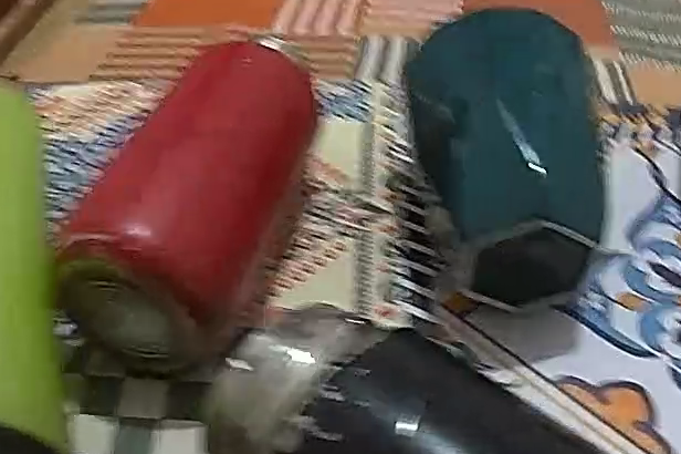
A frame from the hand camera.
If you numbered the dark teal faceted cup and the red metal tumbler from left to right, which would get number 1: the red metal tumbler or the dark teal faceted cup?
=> the red metal tumbler
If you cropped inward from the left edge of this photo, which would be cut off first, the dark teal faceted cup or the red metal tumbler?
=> the red metal tumbler
